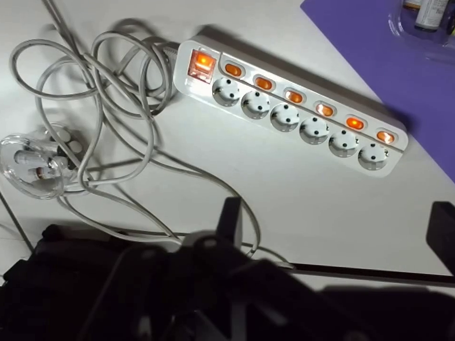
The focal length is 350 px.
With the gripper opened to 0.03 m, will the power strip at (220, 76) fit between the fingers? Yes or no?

No.

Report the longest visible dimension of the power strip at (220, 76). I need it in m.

Approximately 0.314 m.

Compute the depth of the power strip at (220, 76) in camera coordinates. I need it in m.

Approximately 0.447 m.

